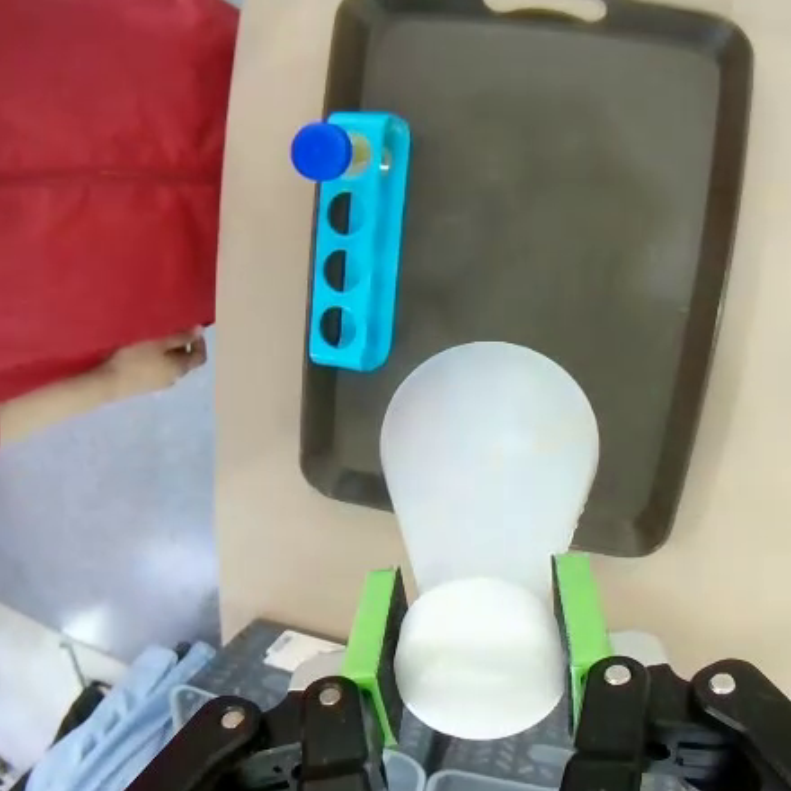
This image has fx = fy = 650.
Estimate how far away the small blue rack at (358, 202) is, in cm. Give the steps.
Actual size ≈ 17.1 cm
Edge pixels: (345, 368), (369, 113)
Size in the image = √((369 − 345)² + (368 − 113)²) = 256 px
Distance from the camera = focal length × actual size / size in the image = 650 × 17.1 / 256 = 43.4 cm
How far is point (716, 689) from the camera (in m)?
0.094
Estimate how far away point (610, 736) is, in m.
0.089
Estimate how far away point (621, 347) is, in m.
0.444
